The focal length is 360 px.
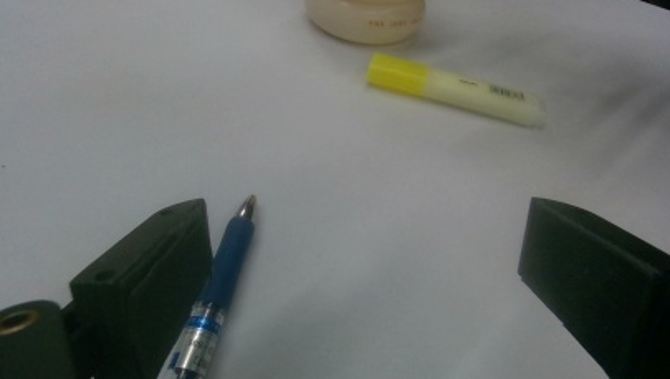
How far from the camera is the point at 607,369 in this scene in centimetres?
6.6

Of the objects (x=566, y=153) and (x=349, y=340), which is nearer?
(x=349, y=340)

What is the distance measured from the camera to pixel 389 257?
0.16 m

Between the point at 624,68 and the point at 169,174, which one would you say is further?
the point at 624,68

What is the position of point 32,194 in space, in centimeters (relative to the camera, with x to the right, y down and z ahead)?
(-13.6, 0.2, 15.8)

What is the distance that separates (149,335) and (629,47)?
47.3cm

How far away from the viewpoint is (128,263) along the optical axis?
0.209ft

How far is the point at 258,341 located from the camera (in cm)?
12.8

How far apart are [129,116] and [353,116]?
0.13 m

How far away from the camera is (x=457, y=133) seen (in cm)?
22.8

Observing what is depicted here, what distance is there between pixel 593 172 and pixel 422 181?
112 mm

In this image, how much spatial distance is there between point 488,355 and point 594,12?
46.0 cm

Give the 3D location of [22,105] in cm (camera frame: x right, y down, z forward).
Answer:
(-17.4, -4.7, 19.7)

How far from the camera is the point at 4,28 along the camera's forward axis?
0.24 m

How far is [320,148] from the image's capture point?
0.665 feet

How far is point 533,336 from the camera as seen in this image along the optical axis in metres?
0.14

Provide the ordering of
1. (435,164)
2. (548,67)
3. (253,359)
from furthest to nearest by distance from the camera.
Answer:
(548,67) > (435,164) > (253,359)

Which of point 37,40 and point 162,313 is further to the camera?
point 37,40

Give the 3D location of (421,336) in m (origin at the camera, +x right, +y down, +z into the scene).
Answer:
(0.033, 0.057, 0.137)

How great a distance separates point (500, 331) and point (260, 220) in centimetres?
11.1

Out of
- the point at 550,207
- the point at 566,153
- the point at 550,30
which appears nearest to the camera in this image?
the point at 550,207

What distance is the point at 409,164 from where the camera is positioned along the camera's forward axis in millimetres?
203

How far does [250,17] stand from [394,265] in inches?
9.87
